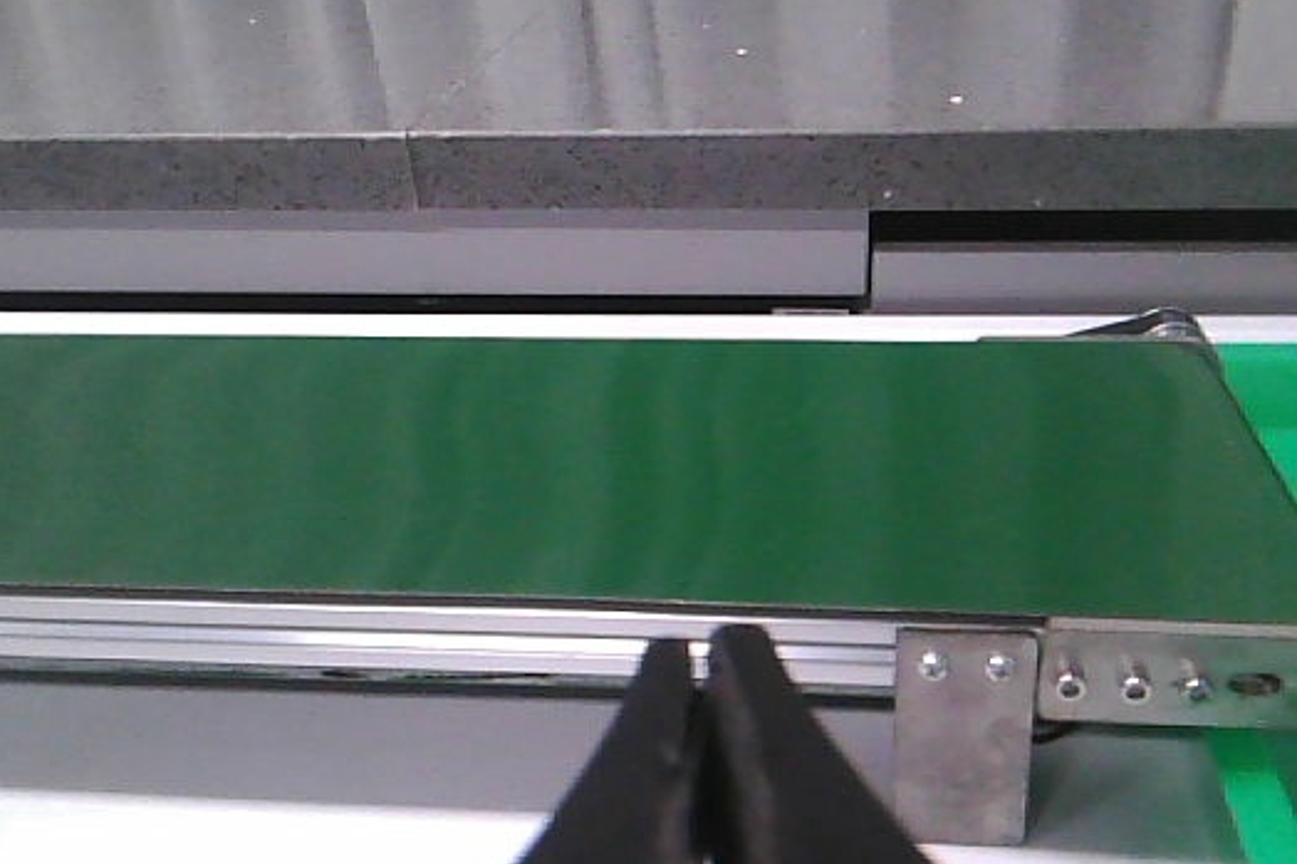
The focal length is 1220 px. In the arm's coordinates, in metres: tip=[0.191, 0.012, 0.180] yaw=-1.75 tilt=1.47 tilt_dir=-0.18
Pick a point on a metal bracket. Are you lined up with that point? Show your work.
Metal bracket: pixel (964, 682)
Spot straight below the gripper: below the image
Gap right in the image ≈ 0.058 m
Gap up in the image ≈ 0.146 m
Image right, in the arm's axes = (cos(yaw), sin(yaw)) = (cos(-1.75), sin(-1.75)) = (-0.178, -0.984)
Image up, in the arm's axes = (-sin(yaw), cos(yaw)) = (0.984, -0.178)
Move = gap right × image right + gap up × image up = 0.058 × (-0.178, -0.984) + 0.146 × (0.984, -0.178) = (0.133, -0.083) m
New position = tip + move = (0.191, 0.012) + (0.133, -0.083) = (0.324, -0.071) m
Distance to move = √(0.133² + (-0.083)²) = 0.157 m
Lined up (within 0.02 m)? 0.157 ≥ 0.02, so no
